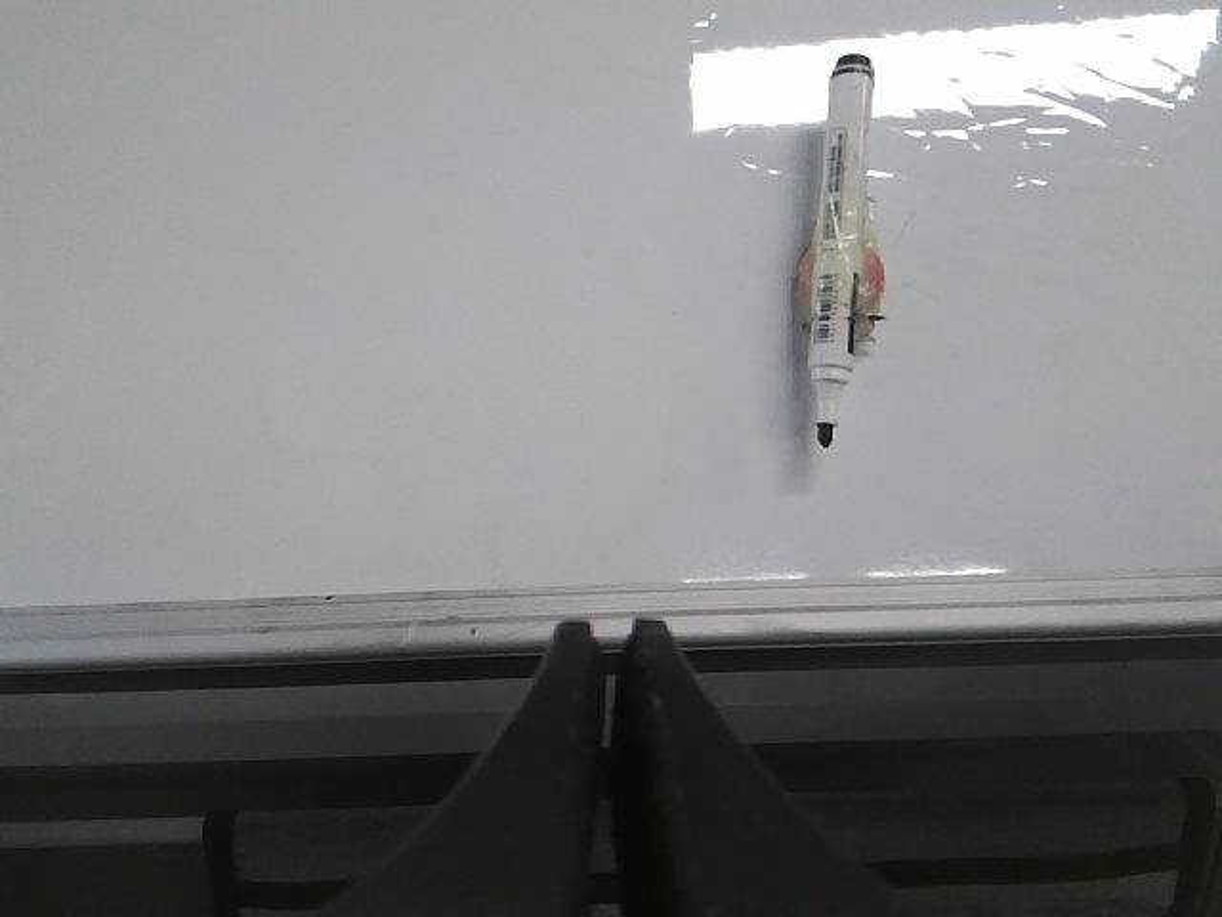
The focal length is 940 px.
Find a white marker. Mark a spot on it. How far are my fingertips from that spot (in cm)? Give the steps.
Where the fingertips would meet: at (608, 688), depth ≈ 11.6 cm
White marker: at (842, 214), depth ≈ 33.5 cm
Ahead = object depth − fingertip depth = 33.5 − 11.6 = 21.9 cm
Right of the fingertips ≈ 8.2 cm
Down from the fingertips ≈ -10.6 cm
Distance = √(ahead² + right² + down²) = √(21.9² + 8.2² + (-10.6)²) = 25.7 cm
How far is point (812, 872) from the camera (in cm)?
6.7
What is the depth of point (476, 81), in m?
0.35
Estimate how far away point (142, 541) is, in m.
0.32
